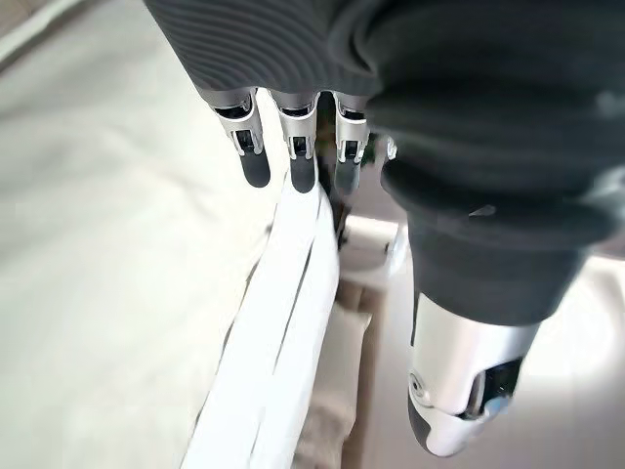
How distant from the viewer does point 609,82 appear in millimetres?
43

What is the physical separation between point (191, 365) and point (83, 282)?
9.91 inches

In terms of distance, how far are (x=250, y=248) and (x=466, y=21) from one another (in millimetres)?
648

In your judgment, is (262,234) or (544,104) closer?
(544,104)

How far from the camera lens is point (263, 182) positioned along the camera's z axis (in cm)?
17.7

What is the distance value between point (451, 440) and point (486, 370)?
1.36 inches

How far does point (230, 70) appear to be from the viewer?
8.0cm

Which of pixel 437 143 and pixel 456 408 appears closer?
pixel 437 143

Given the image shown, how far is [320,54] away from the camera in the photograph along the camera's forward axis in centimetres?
6.6

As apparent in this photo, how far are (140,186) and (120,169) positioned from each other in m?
0.027

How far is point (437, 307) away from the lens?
0.069m

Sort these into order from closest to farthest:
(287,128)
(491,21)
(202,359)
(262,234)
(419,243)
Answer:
1. (491,21)
2. (419,243)
3. (287,128)
4. (202,359)
5. (262,234)

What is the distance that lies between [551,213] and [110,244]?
0.415 metres

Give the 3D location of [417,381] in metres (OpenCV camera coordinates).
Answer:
(0.028, 0.037, 0.088)

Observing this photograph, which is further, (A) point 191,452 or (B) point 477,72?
(A) point 191,452

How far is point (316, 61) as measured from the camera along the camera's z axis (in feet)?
0.224

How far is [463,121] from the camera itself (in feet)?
0.166

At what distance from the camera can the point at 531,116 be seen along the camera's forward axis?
4.6 centimetres

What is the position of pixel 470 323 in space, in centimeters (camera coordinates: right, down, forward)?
(3.1, 1.5, 6.3)

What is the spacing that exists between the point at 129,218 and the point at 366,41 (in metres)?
0.398

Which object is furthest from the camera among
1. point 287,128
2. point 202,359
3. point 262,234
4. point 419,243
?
point 262,234

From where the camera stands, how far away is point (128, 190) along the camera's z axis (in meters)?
0.371

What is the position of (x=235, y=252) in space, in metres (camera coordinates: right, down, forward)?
(-0.170, 0.001, 0.607)
